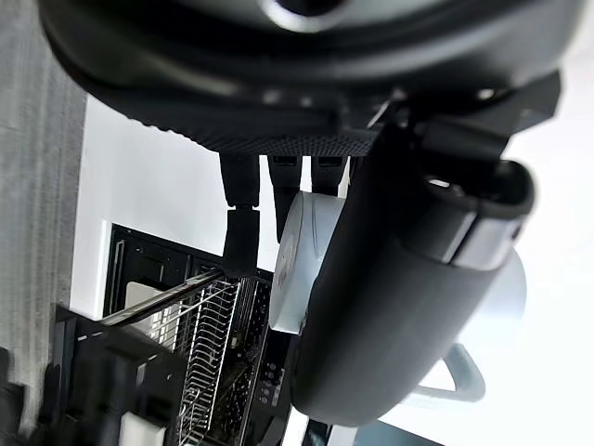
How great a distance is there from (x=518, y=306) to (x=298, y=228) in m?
0.10

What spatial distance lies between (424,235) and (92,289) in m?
1.01

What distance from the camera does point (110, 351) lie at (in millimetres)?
375

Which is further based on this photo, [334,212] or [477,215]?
[334,212]

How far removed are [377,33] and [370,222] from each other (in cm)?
2.6

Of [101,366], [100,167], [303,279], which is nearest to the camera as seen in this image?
[303,279]

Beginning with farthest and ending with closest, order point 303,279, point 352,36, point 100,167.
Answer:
1. point 100,167
2. point 303,279
3. point 352,36

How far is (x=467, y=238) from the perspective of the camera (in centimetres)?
4.1

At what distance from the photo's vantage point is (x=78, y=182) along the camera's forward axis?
0.73m

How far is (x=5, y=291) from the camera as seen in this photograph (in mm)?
654

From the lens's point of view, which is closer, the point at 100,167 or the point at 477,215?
the point at 477,215

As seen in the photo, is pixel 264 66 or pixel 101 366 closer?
pixel 264 66

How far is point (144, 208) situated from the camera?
706 mm

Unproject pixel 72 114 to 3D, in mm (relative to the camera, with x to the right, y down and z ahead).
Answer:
(-589, -299, 686)

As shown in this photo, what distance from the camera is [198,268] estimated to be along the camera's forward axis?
2.333 feet

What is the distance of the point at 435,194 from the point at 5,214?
0.91m

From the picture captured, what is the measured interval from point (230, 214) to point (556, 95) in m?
0.12

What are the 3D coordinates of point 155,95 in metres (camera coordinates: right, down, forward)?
(-0.027, -0.024, 0.048)

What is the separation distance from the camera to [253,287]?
0.70m

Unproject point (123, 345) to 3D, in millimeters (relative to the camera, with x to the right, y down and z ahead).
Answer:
(-251, 149, 374)

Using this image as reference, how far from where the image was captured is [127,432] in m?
0.38

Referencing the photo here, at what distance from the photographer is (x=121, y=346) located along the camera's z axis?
1.226ft

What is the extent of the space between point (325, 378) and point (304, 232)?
59 mm
